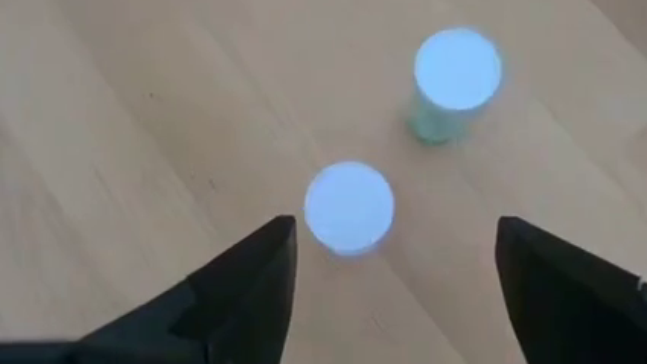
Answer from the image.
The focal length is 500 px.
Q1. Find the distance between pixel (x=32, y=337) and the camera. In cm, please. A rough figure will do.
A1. Approximately 22 cm.

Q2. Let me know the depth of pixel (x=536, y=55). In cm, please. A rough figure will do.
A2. Around 21 cm.

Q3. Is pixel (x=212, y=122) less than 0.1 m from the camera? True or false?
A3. false

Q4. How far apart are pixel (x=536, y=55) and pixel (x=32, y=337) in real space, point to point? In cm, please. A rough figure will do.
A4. ~25 cm

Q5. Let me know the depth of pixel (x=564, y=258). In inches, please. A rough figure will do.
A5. Estimated at 3 in.

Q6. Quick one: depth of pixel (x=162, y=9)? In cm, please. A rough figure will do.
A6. I'd say 23 cm.

